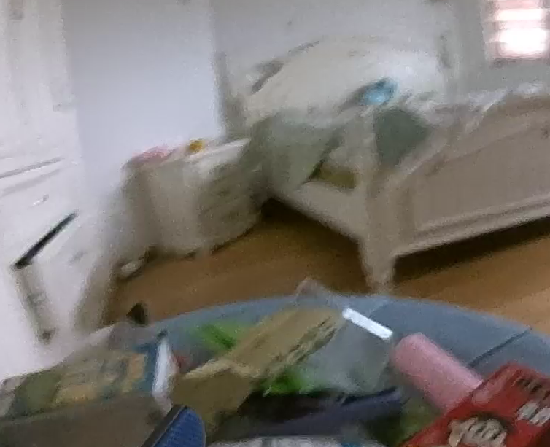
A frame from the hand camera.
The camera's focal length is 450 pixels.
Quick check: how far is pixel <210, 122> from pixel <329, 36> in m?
approximately 1.17m
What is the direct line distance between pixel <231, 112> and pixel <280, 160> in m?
approximately 0.84m
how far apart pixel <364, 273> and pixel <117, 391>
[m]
approximately 1.81m
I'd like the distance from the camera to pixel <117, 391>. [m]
approximately 0.19m
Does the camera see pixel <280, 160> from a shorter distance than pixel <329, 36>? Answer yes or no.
yes
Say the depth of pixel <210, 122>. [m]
approximately 3.22m
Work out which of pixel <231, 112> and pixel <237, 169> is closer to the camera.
pixel <237, 169>
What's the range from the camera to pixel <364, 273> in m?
approximately 1.93m
